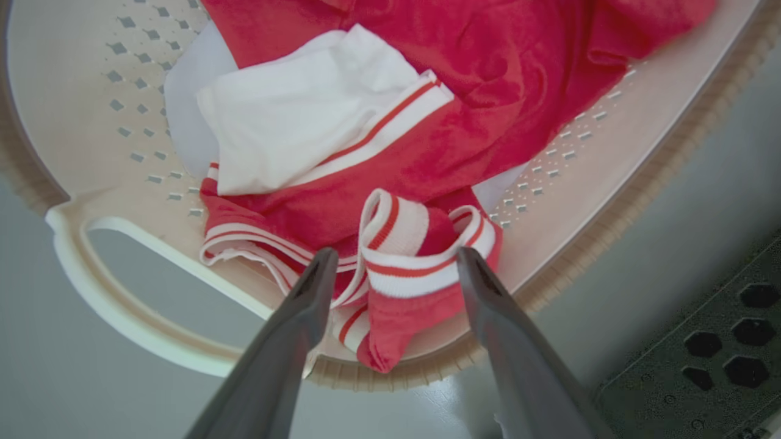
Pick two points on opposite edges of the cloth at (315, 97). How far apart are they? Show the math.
Physical span ≈ 7.1 cm
Edge pixels: (296, 50), (345, 167)
Span in the image = √((345 - 296)² + (167 - 50)²) = 127 px
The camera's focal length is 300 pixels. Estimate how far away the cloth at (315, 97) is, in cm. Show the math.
Distance = focal length × physical span / span in the image = 300 × 7.1 / 127 = 16.8 cm
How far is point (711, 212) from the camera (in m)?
0.299
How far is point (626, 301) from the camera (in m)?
0.287
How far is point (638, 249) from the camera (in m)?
0.289
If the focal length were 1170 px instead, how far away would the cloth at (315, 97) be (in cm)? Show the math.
Distance = focal length × physical span / span in the image = 1170 × 7.1 / 127 = 65.4 cm
